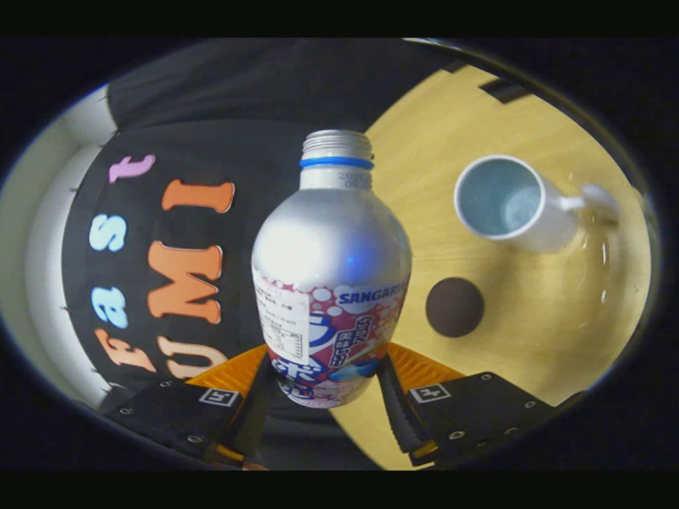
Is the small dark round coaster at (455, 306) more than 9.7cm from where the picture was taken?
Yes
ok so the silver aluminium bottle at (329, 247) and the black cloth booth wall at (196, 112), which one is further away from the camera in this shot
black cloth booth wall
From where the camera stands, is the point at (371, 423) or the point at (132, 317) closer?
point at (371, 423)
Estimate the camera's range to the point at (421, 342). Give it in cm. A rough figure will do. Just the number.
26
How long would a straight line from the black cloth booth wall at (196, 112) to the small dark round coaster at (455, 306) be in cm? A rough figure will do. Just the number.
103
